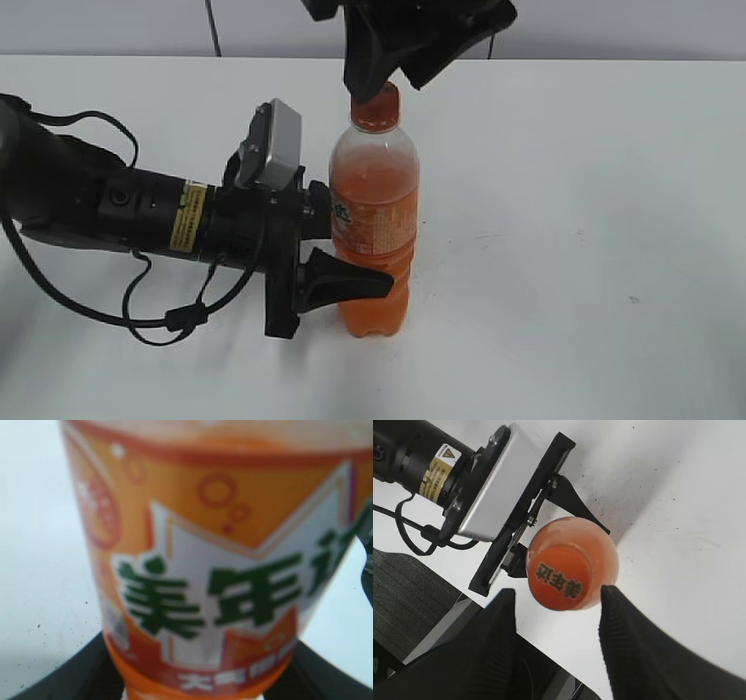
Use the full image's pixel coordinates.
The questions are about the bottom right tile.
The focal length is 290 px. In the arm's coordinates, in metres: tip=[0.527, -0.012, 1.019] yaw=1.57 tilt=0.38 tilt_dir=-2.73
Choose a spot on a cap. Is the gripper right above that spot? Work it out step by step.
Cap: pixel (560, 578)
Where the gripper would land: (559, 606)
Offset right in the image ≈ 0.001 m
Offset up in the image ≈ 0.012 m
Image right, in the arm's axes = (cos(yaw), sin(yaw)) = (cos(1.57), sin(1.57)) = (0.001, 1.000)
Image up, in the arm's axes = (-sin(yaw), cos(yaw)) = (-1.000, 0.001)
Move = offset right × image right + offset up × image up = 0.001 × (0.001, 1.000) + 0.012 × (-1.000, 0.001) = (-0.012, 0.001) m
New position = tip + move = (0.527, -0.012) + (-0.012, 0.001) = (0.515, -0.011) m
Distance to move = √((-0.012)² + 0.001²) = 0.012 m
Lined up (within 0.02 m)? 0.012 < 0.02, so yes
